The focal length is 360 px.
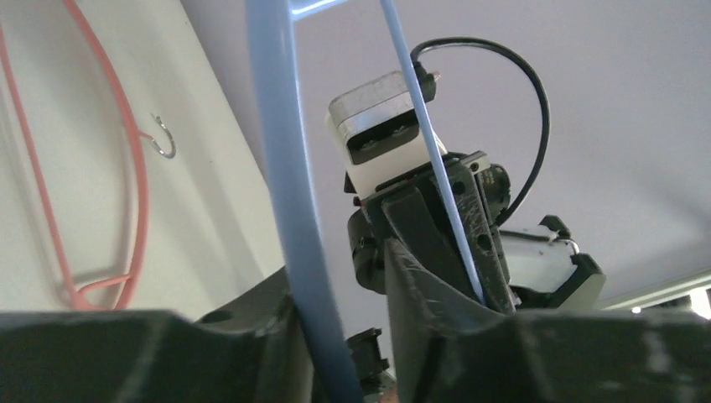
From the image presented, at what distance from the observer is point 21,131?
277 mm

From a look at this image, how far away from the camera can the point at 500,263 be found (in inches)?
7.75

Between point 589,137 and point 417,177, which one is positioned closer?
point 417,177

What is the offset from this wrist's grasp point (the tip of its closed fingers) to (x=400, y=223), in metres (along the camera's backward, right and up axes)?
(-0.045, 0.025, 0.007)

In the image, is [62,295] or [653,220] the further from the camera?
[653,220]

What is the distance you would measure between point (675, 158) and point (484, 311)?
909 mm

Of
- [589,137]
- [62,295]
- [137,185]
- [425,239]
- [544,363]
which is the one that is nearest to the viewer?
[544,363]

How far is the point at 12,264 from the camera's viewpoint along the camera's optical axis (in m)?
0.24

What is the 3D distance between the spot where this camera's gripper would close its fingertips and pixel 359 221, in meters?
0.20

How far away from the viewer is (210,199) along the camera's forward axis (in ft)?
1.67

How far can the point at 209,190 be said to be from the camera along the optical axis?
1.691 ft

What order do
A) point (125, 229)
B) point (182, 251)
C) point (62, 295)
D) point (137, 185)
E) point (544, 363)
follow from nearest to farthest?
point (544, 363)
point (62, 295)
point (125, 229)
point (137, 185)
point (182, 251)

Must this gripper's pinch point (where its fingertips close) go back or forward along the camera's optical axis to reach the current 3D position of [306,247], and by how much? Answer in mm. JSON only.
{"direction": "back", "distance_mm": 69}

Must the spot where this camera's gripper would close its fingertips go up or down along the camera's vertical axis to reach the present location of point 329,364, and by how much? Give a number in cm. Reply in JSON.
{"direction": "down", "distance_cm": 2.2}

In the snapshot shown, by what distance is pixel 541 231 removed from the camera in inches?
16.71

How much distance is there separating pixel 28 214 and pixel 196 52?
1.579ft

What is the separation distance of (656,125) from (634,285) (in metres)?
0.35

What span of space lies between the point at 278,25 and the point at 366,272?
273 millimetres

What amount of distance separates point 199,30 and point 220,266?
1.733 ft

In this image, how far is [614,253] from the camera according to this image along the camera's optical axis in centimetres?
77.8

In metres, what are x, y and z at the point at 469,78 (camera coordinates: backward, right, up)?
(-0.726, 0.226, 0.251)

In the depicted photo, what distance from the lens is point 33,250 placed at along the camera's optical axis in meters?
0.25

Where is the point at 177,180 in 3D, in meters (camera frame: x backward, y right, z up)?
(-0.449, -0.225, 0.028)

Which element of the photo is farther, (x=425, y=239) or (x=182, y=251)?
(x=182, y=251)

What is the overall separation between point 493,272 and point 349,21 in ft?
2.19

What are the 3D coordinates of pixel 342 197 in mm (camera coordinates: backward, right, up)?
(-799, -33, 12)

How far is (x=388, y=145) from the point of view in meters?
0.19
